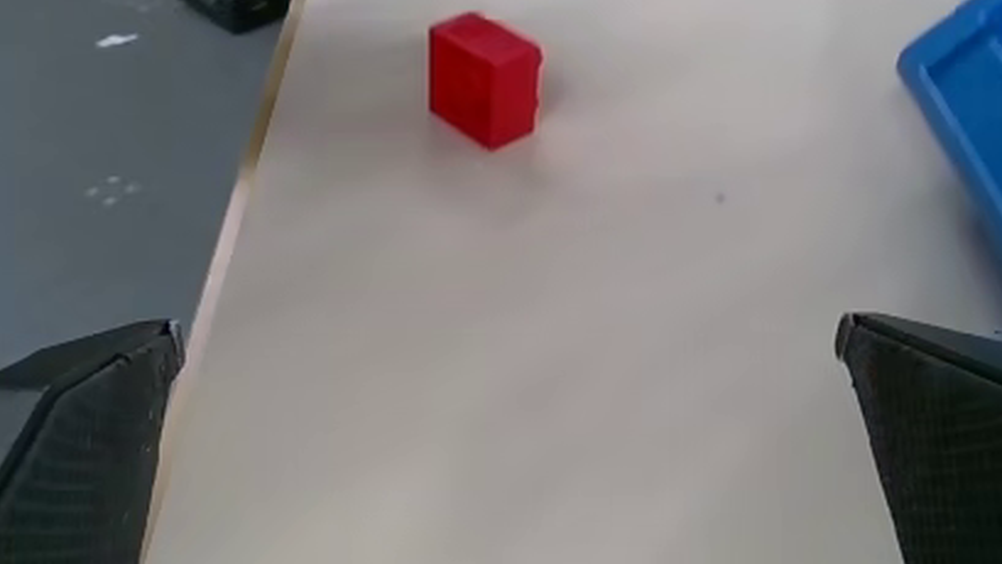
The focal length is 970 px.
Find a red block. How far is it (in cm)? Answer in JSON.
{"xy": [481, 62], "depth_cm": 29.1}
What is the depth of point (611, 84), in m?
0.34
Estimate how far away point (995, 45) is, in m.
0.27
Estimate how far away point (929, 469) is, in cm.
8.4
